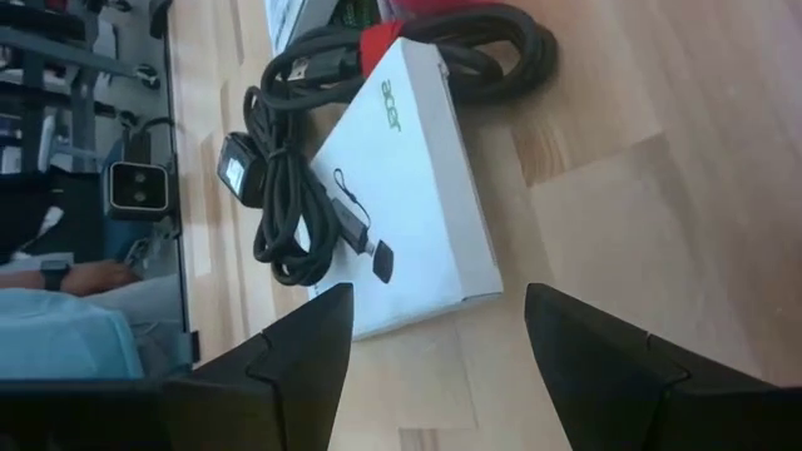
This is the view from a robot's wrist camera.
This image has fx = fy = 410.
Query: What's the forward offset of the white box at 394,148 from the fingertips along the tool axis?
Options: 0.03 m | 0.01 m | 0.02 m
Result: 0.03 m
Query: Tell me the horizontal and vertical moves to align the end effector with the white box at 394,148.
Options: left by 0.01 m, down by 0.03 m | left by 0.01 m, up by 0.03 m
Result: left by 0.01 m, up by 0.03 m
